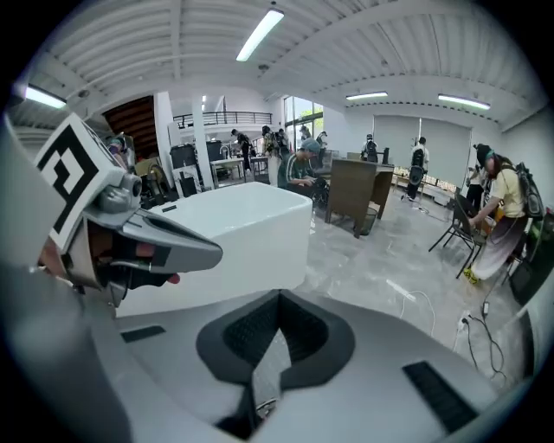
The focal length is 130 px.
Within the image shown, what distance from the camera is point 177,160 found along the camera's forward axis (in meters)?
2.376

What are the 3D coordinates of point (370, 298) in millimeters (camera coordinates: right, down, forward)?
(600, 473, 681)

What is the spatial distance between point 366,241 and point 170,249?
4.915 ft

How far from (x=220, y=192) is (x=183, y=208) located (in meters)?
0.288

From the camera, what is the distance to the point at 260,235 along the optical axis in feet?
1.615

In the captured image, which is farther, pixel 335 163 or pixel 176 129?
pixel 176 129

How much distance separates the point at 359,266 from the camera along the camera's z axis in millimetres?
936

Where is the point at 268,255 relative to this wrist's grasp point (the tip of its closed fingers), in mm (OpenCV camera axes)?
(-36, 77, 457)

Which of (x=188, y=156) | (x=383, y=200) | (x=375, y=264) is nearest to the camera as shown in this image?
(x=375, y=264)

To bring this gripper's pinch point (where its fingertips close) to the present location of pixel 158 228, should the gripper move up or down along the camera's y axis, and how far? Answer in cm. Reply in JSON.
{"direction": "up", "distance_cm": 5.1}

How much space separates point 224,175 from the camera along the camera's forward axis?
10.724ft

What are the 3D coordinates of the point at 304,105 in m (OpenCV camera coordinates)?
(1.211, -5.722, 4.807)

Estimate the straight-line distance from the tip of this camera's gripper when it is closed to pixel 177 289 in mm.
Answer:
477

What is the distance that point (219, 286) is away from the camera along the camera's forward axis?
1.562ft

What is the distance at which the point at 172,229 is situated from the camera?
129mm

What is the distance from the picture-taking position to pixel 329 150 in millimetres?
5178

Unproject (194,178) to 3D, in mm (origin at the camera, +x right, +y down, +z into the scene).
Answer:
(-1665, -941, 2242)

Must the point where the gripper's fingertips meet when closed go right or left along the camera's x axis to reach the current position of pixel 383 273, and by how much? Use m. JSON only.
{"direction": "right", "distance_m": 0.833}

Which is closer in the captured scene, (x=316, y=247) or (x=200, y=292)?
(x=200, y=292)

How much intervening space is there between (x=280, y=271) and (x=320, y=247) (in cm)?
65.0

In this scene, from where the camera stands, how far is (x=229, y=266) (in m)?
0.467

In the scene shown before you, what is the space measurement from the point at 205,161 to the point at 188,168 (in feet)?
1.698

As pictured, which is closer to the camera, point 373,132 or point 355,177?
point 355,177

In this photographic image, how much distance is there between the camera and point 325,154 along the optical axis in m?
5.431

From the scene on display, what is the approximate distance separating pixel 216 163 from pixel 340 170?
2563mm

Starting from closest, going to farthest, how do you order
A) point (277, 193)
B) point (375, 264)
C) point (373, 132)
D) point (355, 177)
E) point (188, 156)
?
point (277, 193) → point (375, 264) → point (355, 177) → point (188, 156) → point (373, 132)

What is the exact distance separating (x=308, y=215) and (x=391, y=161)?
5.242m
